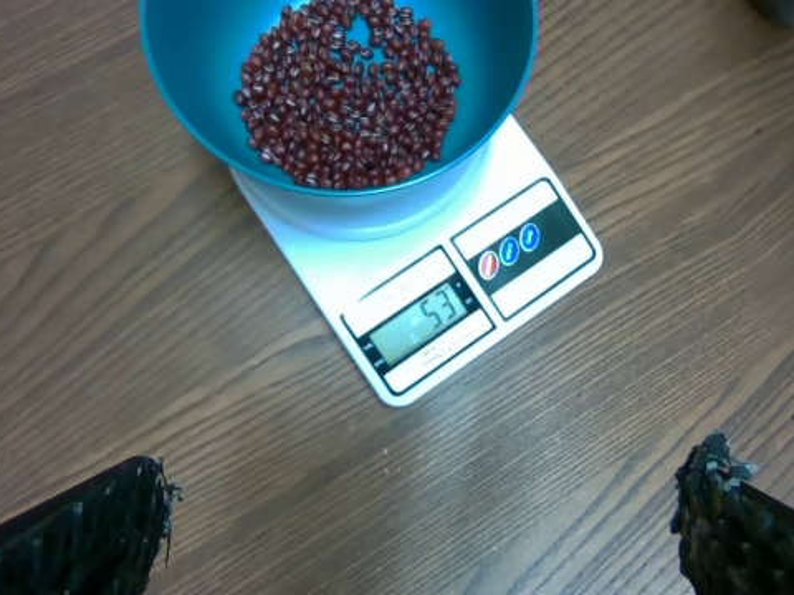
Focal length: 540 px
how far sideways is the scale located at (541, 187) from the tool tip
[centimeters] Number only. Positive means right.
6.4
